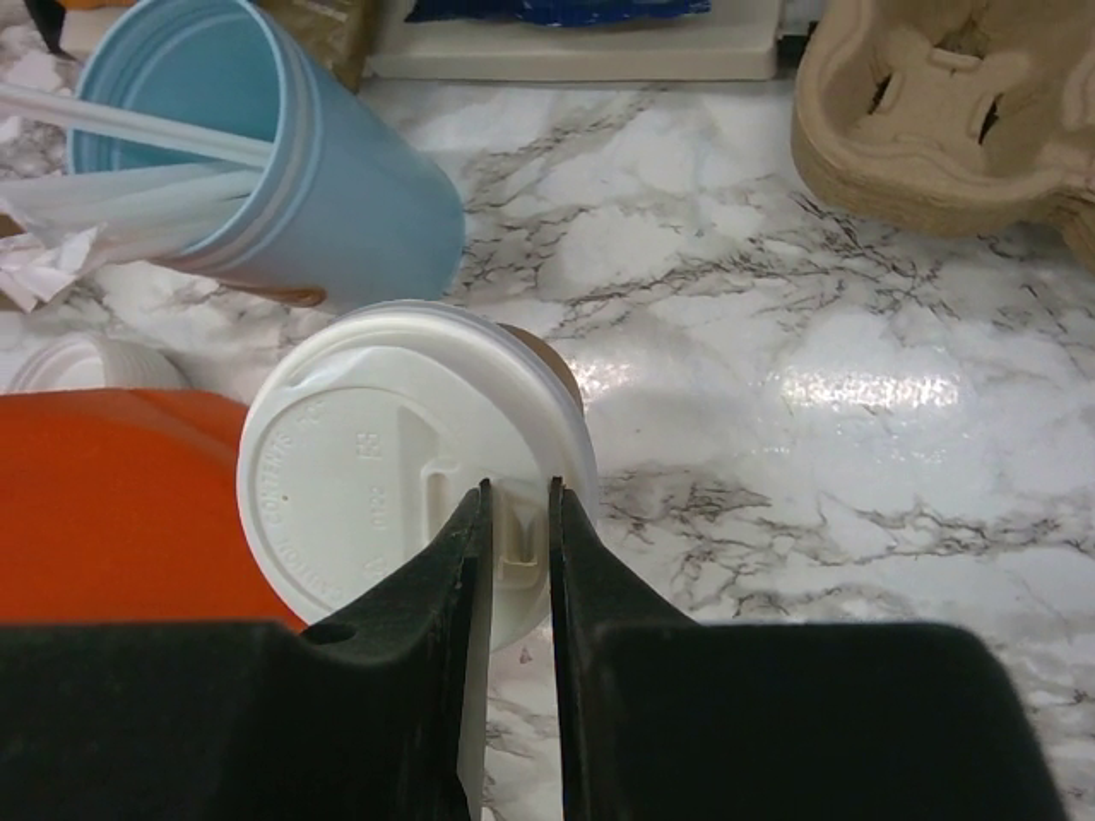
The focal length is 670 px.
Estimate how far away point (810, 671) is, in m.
0.033
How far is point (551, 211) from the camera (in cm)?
37.2
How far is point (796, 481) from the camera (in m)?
0.330
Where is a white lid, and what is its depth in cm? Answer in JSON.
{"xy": [408, 402], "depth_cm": 14.4}
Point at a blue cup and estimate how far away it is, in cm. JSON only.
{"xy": [351, 221], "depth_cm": 29.1}
